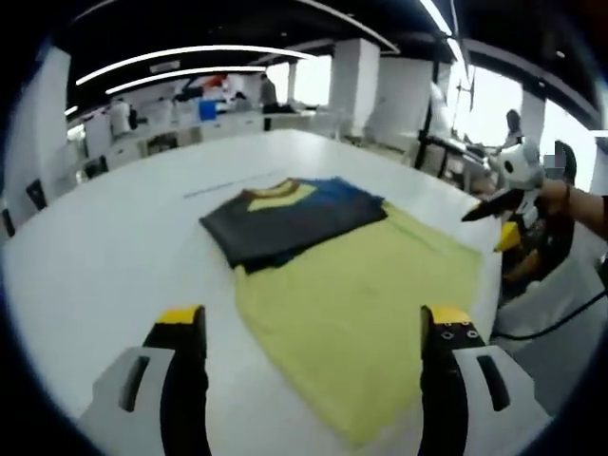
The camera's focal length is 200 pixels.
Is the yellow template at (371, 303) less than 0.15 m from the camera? No
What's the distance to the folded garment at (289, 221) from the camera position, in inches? About 13.0 in
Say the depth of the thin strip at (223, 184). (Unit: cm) About 44.8 cm
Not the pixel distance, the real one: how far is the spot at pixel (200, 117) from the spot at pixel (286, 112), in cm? About 121.2 cm
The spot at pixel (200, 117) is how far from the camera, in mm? About 1842 mm
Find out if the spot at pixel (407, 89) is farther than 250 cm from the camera Yes
